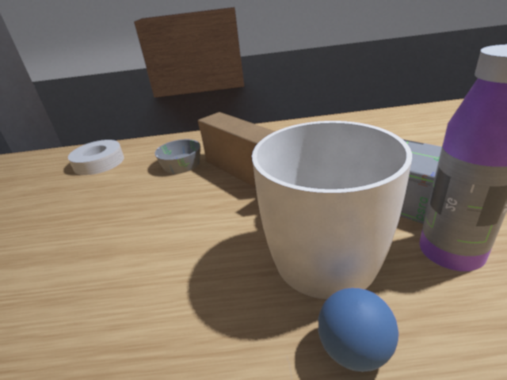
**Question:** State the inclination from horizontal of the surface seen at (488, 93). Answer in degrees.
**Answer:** 71

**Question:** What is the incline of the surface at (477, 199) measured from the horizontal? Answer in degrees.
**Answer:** 90

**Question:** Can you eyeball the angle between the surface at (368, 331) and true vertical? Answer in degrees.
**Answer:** 53

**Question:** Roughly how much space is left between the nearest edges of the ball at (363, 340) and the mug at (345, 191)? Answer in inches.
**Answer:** 0.4

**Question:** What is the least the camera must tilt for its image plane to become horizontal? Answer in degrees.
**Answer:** 57

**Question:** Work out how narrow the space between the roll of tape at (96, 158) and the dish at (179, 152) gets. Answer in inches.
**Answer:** 2.5

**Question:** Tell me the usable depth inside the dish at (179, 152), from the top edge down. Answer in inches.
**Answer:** 0.7

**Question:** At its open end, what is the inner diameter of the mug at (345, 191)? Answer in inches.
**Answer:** 3.6

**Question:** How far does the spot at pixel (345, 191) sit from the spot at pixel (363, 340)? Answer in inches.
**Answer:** 2.9

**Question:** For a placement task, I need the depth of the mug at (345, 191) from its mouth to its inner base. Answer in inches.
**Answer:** 3.4

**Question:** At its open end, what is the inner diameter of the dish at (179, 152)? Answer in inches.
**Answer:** 2.1

